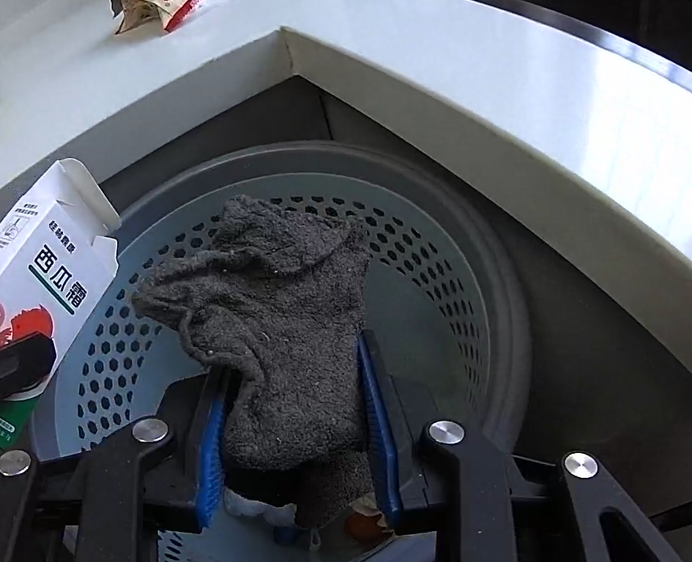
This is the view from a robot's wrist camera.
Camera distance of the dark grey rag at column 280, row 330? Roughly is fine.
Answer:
~0.11 m
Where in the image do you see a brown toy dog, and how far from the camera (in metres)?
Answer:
brown toy dog not found
